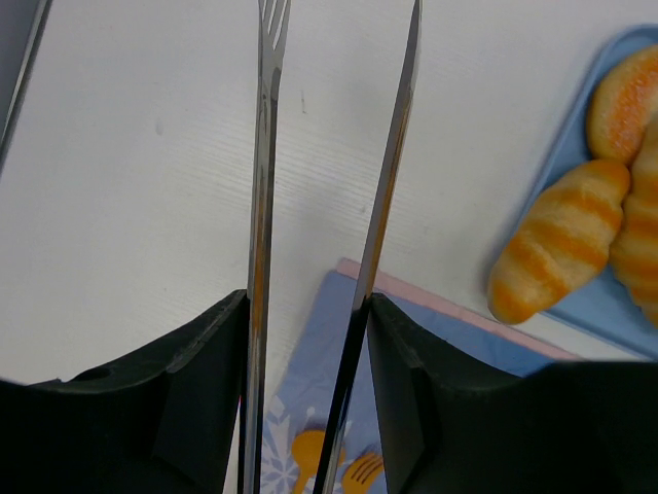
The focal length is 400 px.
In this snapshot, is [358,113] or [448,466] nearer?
[448,466]

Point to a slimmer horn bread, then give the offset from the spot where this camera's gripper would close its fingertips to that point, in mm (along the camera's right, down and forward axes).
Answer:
[560,242], offset (160, -24, 111)

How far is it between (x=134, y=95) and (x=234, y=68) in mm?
77

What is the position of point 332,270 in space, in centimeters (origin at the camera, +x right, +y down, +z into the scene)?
(0.6, 1.3, 30.7)

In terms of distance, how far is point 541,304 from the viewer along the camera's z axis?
269 mm

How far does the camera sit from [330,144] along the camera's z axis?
298 mm

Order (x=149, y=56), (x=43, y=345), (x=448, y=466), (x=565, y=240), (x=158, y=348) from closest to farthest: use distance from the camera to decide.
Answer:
1. (x=448, y=466)
2. (x=158, y=348)
3. (x=565, y=240)
4. (x=149, y=56)
5. (x=43, y=345)

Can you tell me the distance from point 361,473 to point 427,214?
0.212 meters

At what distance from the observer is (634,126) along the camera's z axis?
264 mm

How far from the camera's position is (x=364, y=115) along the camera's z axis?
0.296m

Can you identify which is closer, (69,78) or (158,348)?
(158,348)

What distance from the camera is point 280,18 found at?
11.33 inches

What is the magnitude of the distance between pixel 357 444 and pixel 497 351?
132mm

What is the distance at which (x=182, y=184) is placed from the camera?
0.980 ft

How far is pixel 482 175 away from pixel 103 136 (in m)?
0.284

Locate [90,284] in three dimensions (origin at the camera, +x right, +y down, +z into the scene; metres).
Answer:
(-0.179, 0.024, 0.306)

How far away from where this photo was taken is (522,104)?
0.971 ft

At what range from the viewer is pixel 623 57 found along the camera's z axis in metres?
0.285
